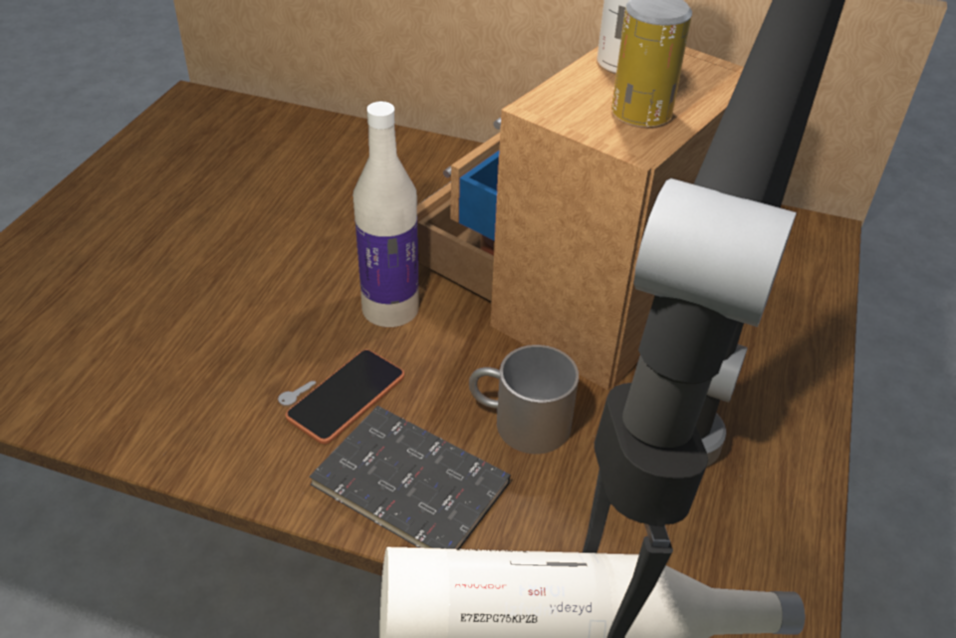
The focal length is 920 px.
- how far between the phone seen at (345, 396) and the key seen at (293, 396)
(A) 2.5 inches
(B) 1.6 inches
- A
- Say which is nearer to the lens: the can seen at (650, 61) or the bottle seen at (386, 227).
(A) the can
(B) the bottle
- A
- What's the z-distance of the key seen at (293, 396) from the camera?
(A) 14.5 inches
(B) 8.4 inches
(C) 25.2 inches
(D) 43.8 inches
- D
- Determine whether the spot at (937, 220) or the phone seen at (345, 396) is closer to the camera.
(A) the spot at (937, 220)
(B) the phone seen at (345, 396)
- B
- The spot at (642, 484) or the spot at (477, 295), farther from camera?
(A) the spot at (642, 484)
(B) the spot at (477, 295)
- B
